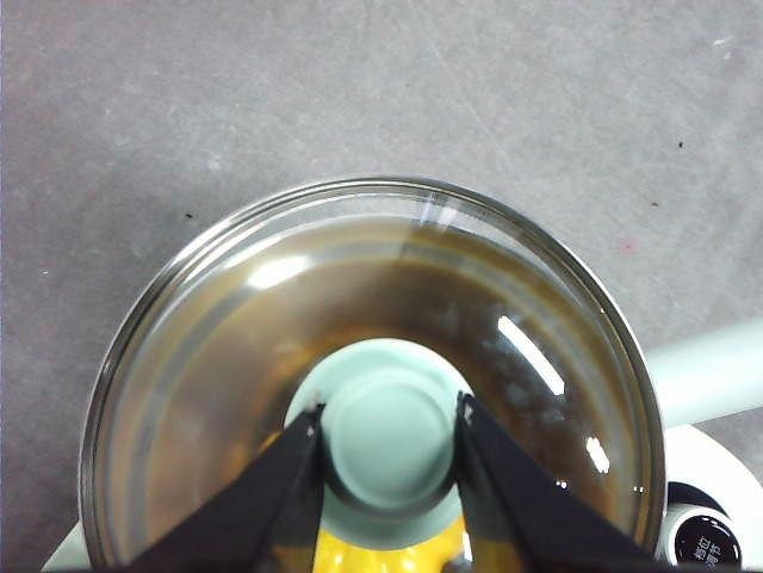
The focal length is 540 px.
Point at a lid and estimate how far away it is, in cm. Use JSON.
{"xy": [318, 269], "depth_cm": 16.8}
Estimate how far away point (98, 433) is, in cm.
14.8
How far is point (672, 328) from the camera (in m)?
0.321
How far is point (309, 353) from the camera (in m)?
0.167
